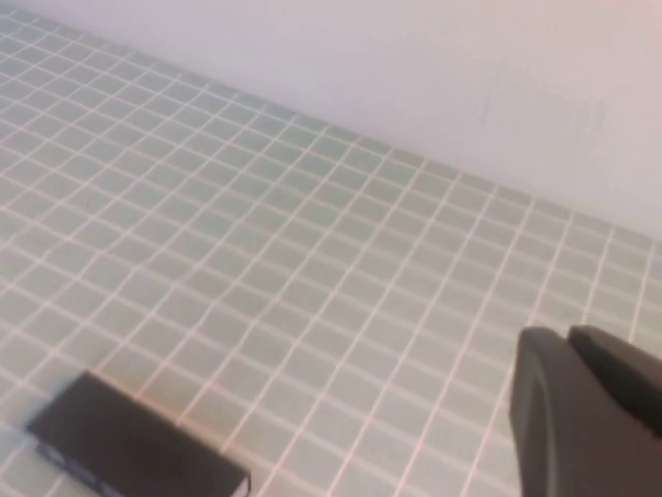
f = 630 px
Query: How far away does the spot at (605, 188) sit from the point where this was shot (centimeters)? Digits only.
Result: 75.2
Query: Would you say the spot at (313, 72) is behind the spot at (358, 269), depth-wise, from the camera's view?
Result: yes
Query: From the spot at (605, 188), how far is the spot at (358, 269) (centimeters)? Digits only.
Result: 31.4
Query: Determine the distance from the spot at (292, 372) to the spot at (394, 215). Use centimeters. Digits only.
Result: 26.1
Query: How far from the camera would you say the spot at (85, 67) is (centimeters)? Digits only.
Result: 95.0
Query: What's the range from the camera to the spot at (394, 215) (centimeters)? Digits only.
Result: 77.5
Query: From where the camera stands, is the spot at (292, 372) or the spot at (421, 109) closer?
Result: spot at (292, 372)
